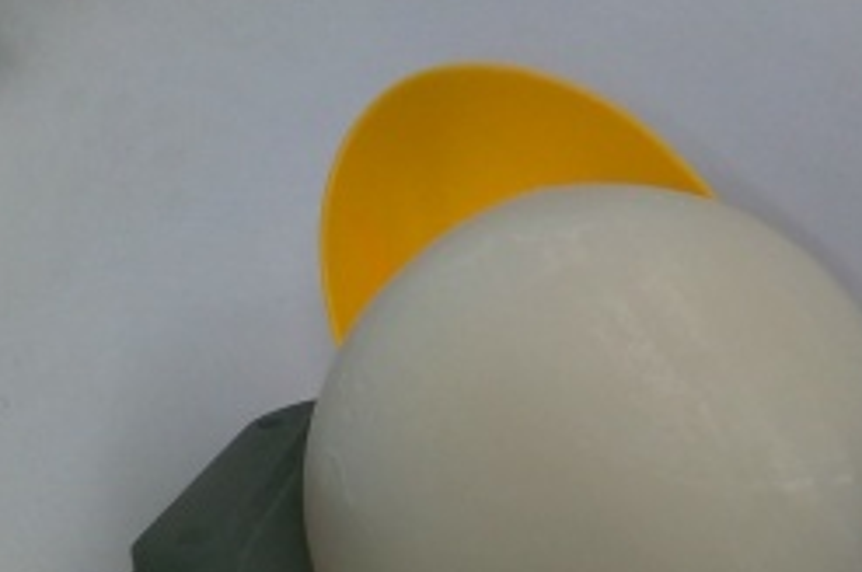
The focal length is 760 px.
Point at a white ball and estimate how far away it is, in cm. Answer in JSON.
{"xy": [612, 490], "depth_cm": 6.7}
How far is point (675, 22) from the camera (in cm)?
21.9
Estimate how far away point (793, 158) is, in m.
0.200
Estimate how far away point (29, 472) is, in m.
0.203
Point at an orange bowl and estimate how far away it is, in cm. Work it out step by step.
Pixel: (472, 155)
Endpoints: (321, 230), (623, 111)
Apparent size = √((623 − 321)² + (230 − 111)²) = 325 px
Physical size ≈ 6.8 cm
Distance from the camera = focal length × physical size ÷ apparent size = 760 × 6.8 ÷ 325 = 15.9 cm
